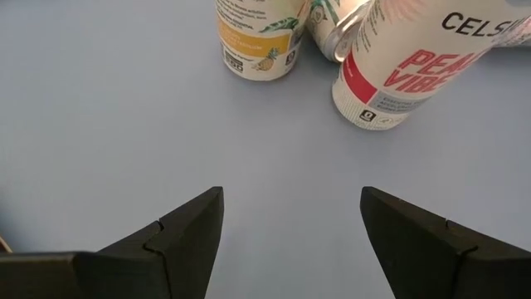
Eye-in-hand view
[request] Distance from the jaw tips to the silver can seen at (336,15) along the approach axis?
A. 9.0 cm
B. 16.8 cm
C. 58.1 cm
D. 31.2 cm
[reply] A. 9.0 cm
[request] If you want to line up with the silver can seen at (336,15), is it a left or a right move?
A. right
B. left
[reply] A. right
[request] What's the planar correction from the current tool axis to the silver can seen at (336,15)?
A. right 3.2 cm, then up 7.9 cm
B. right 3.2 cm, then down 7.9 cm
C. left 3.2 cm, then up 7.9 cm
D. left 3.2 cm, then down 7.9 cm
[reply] A. right 3.2 cm, then up 7.9 cm
